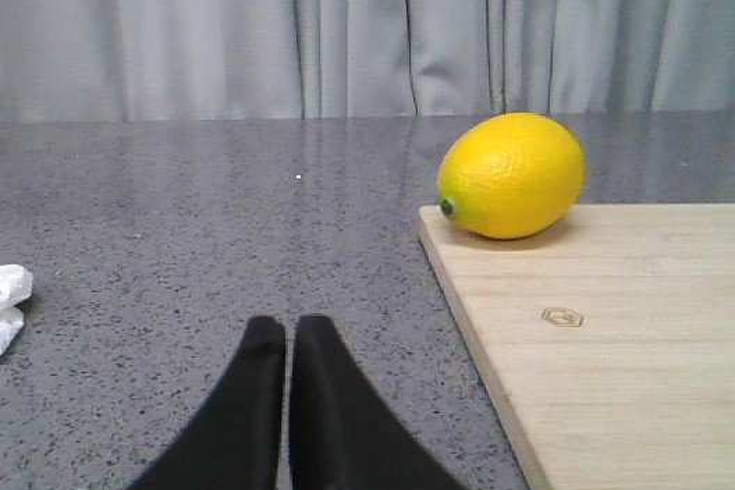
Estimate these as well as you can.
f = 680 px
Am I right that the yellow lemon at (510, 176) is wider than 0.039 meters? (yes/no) Yes
